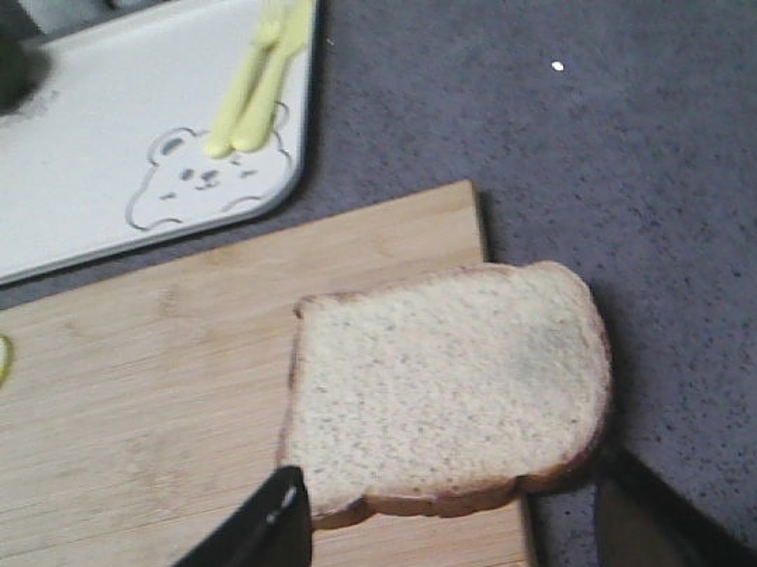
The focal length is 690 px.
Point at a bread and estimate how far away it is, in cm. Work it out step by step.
Location: (451, 389)
Endpoints: (286, 423), (608, 364)
Apparent size = √((608 - 286)² + (423 - 364)²) = 327 px
True size ≈ 13.6 cm
Depth = focal length × true size / apparent size = 690 × 13.6 / 327 = 28.7 cm
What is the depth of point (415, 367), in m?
0.29
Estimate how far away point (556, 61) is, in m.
0.42
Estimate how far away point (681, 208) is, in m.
0.34
